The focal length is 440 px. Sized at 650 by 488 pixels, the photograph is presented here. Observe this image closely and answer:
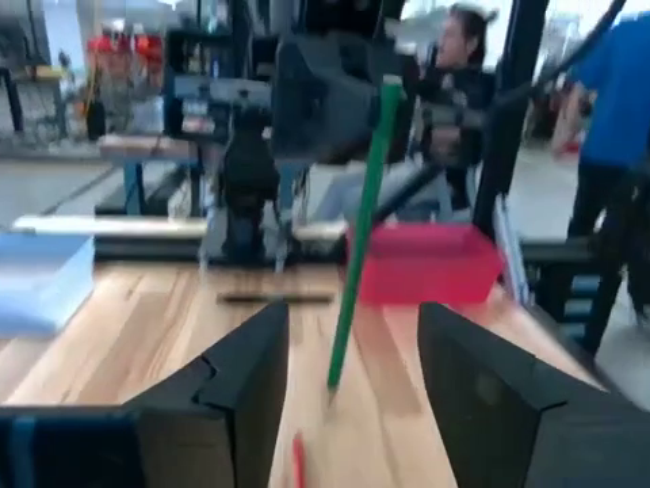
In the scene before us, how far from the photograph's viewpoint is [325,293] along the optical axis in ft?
1.898

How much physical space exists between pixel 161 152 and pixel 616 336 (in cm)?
219.9

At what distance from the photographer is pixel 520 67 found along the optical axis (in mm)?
573

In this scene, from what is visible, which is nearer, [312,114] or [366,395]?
[312,114]

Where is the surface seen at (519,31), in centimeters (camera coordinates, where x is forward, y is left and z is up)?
(55.7, -24.7, 26.9)

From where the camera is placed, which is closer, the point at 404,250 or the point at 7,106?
the point at 404,250

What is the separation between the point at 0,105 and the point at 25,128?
298 mm

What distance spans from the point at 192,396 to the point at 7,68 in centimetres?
547.1

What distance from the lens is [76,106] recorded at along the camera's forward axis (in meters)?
4.401

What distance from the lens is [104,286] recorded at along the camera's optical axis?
22.23 inches

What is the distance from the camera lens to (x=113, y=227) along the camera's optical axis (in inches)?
28.74

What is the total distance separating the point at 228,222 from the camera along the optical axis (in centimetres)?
64.1

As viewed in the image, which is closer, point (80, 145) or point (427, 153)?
point (427, 153)

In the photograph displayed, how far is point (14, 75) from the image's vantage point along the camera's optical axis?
4.256 meters

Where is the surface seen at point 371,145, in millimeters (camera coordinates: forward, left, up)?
(226, -24, 50)

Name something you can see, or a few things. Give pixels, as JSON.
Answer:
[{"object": "green pencil", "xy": [359, 244]}]

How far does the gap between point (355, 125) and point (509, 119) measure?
1.525ft

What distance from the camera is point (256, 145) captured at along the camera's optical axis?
1.970ft
